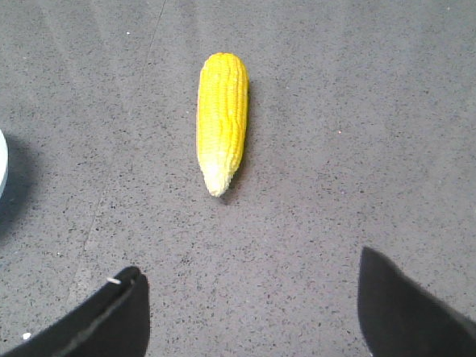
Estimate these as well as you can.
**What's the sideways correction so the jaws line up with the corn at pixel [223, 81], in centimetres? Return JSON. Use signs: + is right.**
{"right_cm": -3.0}

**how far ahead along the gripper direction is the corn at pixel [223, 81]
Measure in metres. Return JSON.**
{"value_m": 0.306}

